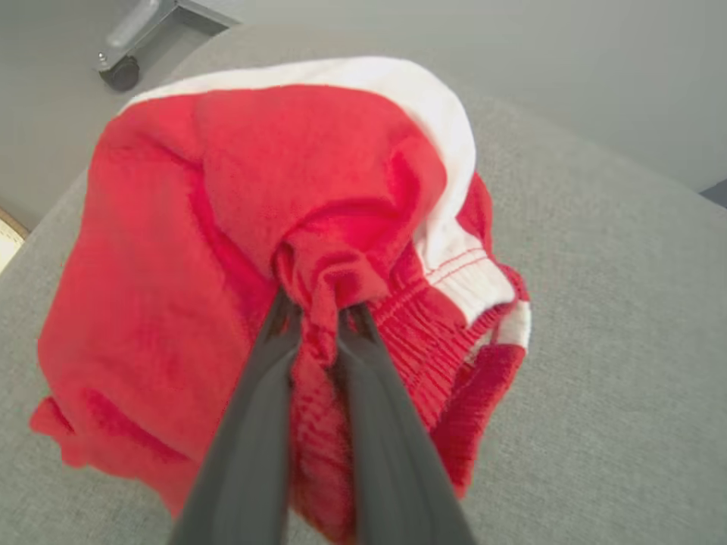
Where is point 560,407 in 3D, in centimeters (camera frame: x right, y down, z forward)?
(9.6, 6.7, 19.1)

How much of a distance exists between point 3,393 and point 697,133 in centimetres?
72.3

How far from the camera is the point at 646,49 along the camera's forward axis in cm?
42.6

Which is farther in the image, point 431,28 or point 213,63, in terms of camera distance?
point 431,28

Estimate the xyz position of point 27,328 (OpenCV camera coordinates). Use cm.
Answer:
(-17.2, 2.9, 17.0)

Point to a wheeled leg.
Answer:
(135, 42)

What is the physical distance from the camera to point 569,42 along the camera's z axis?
0.452 meters

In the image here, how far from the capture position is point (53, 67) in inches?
24.13

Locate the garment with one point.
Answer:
[207,250]

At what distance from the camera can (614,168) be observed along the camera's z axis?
263 millimetres

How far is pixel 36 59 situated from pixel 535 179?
35.28 inches

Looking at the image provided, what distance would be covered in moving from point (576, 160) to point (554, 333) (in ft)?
0.422

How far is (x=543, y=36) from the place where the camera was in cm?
45.7

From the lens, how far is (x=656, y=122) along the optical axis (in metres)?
0.495

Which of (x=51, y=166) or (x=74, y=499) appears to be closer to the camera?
(x=74, y=499)

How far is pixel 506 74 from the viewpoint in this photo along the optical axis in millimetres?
517

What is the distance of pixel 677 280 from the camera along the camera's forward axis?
0.233 meters

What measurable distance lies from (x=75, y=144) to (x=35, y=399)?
586 millimetres
